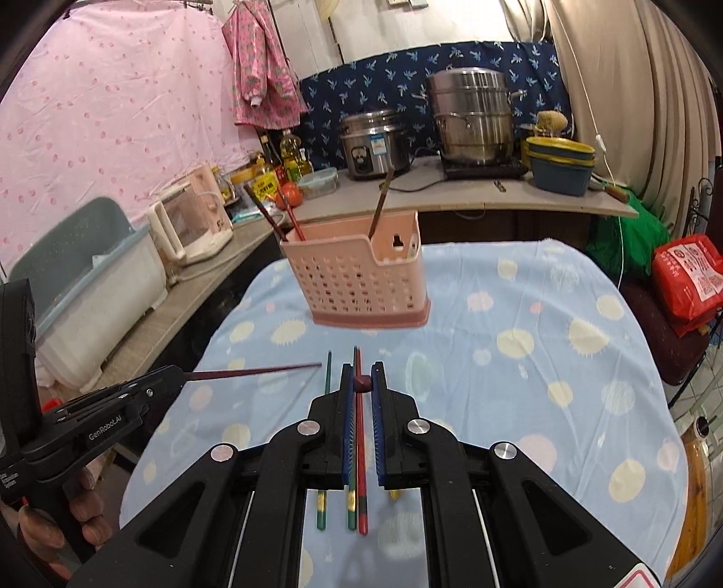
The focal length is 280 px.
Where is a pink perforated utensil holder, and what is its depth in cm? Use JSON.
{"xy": [357, 282], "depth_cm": 37.0}
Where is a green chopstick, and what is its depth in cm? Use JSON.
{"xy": [320, 511], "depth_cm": 21.5}
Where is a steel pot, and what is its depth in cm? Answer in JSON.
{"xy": [470, 101], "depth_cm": 62.1}
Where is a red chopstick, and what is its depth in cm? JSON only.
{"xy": [360, 489], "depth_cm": 23.0}
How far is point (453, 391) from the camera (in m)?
0.296
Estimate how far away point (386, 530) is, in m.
0.192
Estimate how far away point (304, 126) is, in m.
1.155
